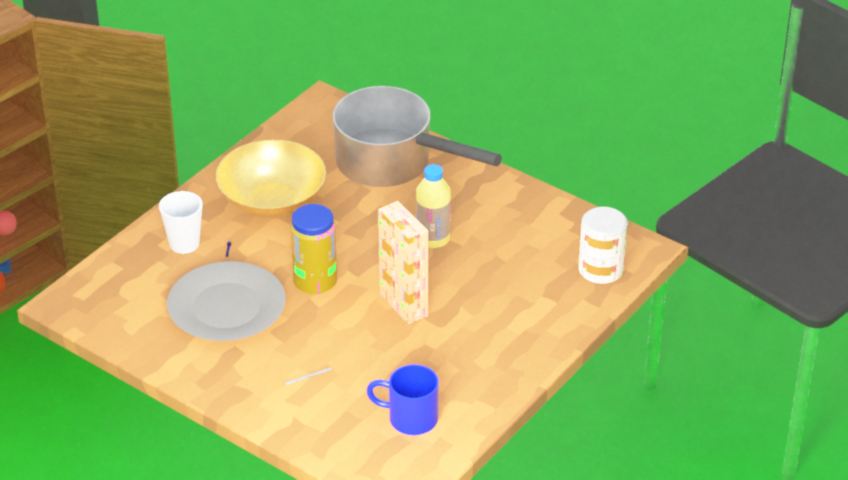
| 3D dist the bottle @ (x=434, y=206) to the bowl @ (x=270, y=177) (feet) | 1 |
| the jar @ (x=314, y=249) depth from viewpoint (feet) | 11 |
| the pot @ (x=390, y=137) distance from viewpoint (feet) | 13 |
